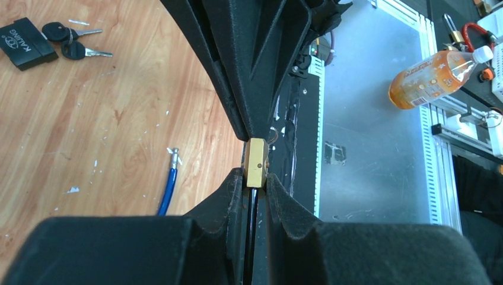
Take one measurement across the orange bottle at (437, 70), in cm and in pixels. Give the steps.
Actual span ~ 9.3 cm
Edge pixels: (430, 56), (450, 93)
Span in pixels = sqrt((450 - 430)**2 + (93 - 56)**2) = 42 px
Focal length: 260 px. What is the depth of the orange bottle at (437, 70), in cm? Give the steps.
Depth = focal length * actual span / span in pixels = 260 * 9.3 / 42 = 57.6 cm
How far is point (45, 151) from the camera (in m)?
0.329
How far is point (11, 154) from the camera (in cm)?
31.4
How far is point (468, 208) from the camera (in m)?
0.834
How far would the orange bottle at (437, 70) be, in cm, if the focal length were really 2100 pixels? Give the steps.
Depth = focal length * actual span / span in pixels = 2100 * 9.3 / 42 = 465.0 cm
